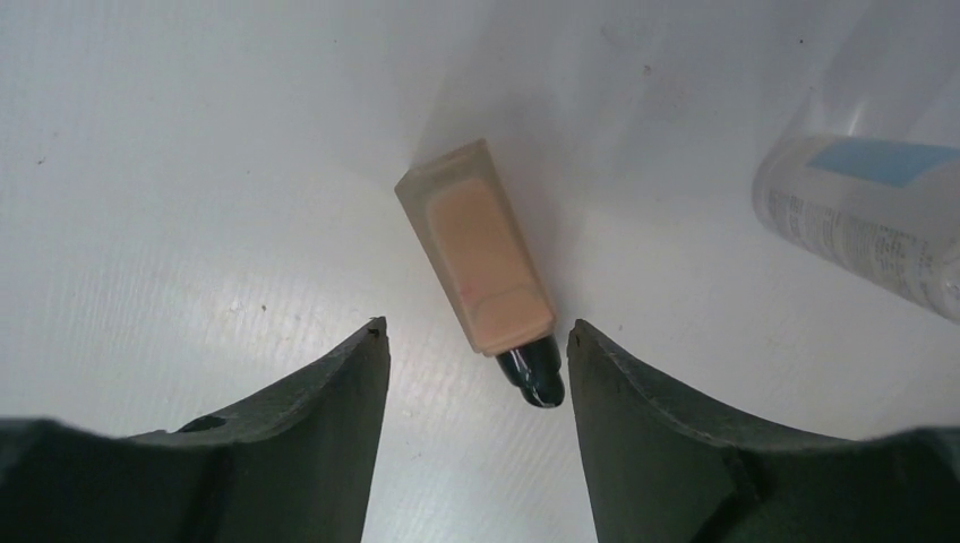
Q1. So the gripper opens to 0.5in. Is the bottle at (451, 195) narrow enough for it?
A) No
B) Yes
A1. A

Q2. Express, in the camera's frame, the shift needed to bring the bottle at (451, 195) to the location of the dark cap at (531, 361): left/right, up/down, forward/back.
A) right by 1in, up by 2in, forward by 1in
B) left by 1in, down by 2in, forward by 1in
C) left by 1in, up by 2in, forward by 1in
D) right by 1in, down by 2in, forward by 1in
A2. D

